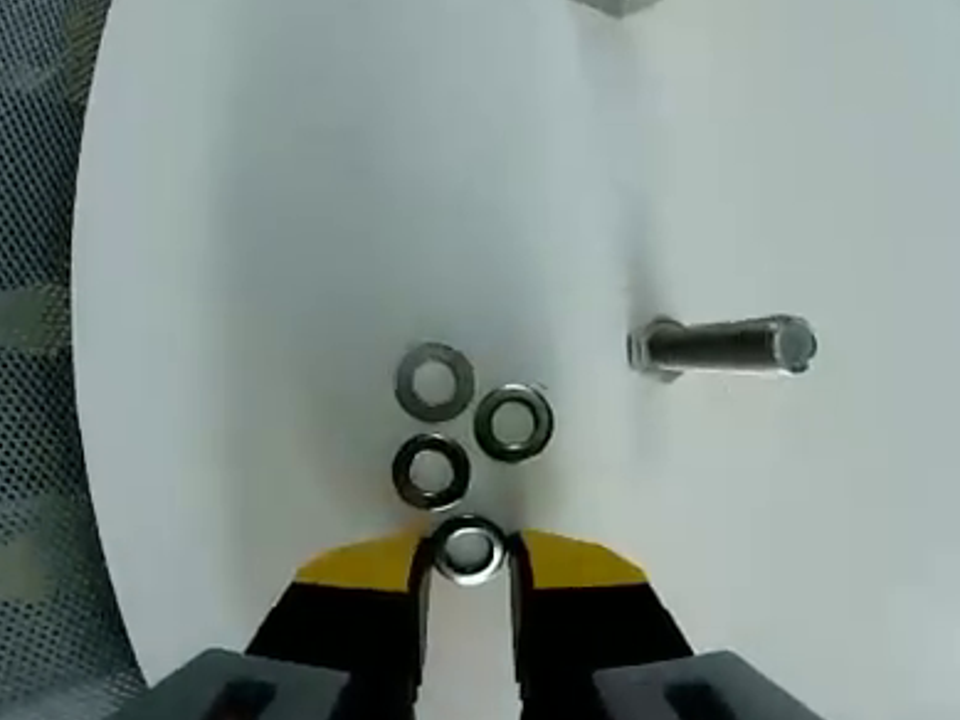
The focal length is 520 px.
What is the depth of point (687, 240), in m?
0.13
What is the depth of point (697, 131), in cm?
13.0
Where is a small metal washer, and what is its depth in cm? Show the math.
Position in the image: (509, 395)
Opposite edges: (475, 424), (554, 424)
Size in pixels = 554 − 475 = 79 px
Actual size ≈ 1.9 cm
Depth = focal length × actual size ÷ size in pixels = 520 × 1.9 ÷ 79 = 12.5 cm
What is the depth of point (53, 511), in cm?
13.2
